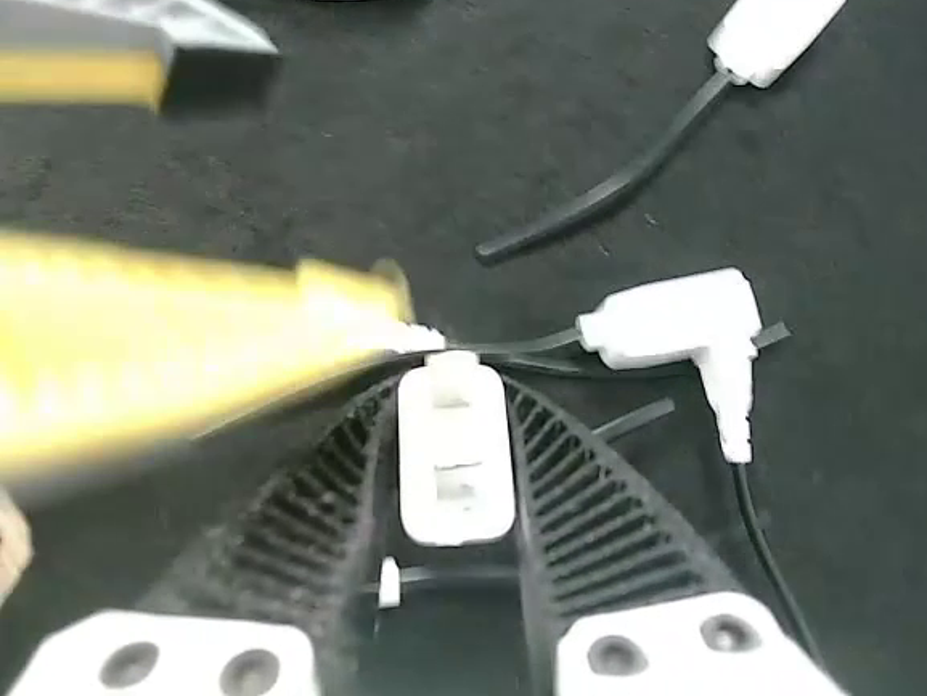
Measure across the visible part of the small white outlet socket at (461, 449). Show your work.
Real size: about 1.7 cm
Edge pixels: (399, 449), (510, 449)
Size in pixels = 510 - 399 = 111 px
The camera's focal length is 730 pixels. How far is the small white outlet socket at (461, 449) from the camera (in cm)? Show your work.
Distance from the camera = focal length * real size / size in pixels = 730 * 1.7 / 111 = 11.2 cm
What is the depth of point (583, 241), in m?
0.270
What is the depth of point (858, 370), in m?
0.272
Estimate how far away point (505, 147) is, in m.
0.276
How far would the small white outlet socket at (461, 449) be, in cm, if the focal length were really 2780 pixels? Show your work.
Distance from the camera = focal length * real size / size in pixels = 2780 * 1.7 / 111 = 42.6 cm
